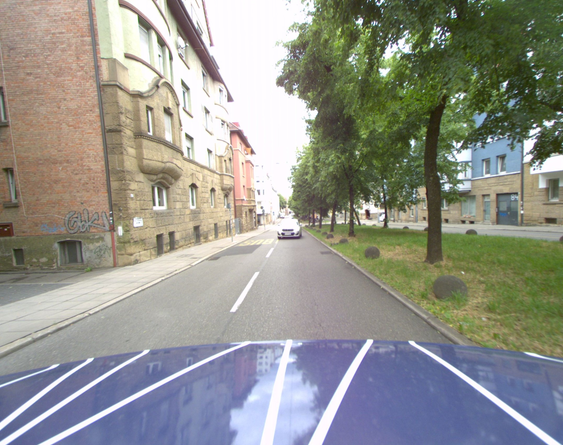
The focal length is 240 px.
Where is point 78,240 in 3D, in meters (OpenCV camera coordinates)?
(-7.97, 0.68, 9.68)

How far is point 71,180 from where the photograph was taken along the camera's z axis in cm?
956

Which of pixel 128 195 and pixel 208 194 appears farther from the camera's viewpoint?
pixel 208 194

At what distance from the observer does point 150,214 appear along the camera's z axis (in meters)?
11.0

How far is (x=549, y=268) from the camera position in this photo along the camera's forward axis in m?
4.42

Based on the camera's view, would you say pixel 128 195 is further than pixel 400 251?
Yes

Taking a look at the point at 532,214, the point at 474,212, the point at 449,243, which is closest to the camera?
the point at 449,243

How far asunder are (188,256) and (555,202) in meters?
24.3

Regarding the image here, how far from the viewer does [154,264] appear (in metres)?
10.4

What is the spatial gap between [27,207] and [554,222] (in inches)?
1192

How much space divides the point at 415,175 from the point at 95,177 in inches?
604

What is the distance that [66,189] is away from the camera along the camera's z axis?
961 centimetres

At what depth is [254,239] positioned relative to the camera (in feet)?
71.3

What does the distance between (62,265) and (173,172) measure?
593cm

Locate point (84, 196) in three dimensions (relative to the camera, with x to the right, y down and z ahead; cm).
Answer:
(-770, -104, 962)

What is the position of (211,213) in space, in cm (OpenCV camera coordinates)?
(-558, -73, 1942)

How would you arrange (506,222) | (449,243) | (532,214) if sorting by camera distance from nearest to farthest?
(449,243), (532,214), (506,222)

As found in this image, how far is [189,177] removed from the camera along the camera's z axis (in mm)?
15520

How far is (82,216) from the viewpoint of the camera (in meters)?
9.64

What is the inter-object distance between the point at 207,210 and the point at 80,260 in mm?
9255

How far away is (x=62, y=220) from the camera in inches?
383

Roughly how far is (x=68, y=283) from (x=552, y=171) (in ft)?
87.8

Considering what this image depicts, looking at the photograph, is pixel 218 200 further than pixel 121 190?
Yes
